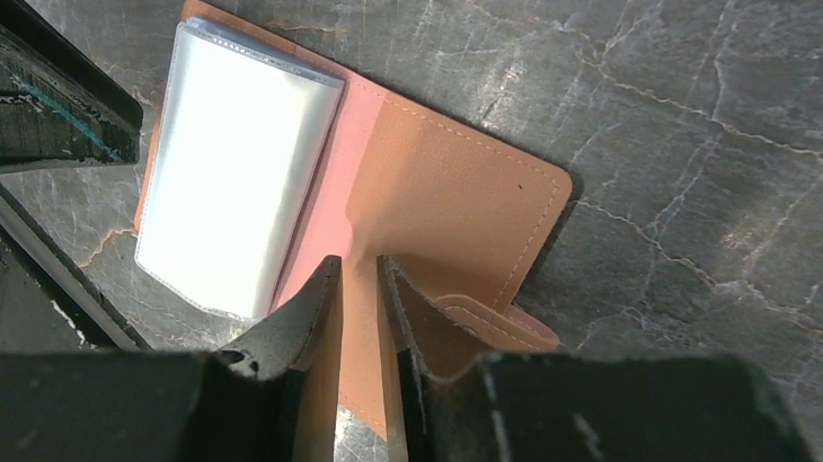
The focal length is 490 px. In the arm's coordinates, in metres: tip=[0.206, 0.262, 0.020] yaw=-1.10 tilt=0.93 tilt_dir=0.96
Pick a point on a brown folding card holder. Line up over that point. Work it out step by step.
Brown folding card holder: at (434, 196)
Spot straight below the gripper: (380, 258)
Offset right in the image ~ 0.021 m
Offset up in the image ~ 0.021 m
Image right, in the arm's axes = (cos(yaw), sin(yaw)) = (cos(-1.10), sin(-1.10)) = (0.454, -0.891)
Image up, in the arm's axes = (-sin(yaw), cos(yaw)) = (0.891, 0.454)
Move = offset right * image right + offset up * image up = 0.021 * (0.454, -0.891) + 0.021 * (0.891, 0.454) = (0.028, -0.009) m
Goal = tip + move = (0.206, 0.262) + (0.028, -0.009) = (0.234, 0.253) m
Length of the move = sqrt(0.028**2 + (-0.009)**2) = 0.029 m
Lined up to begin with (within 0.02 m)? 0.029 >= 0.02, so no
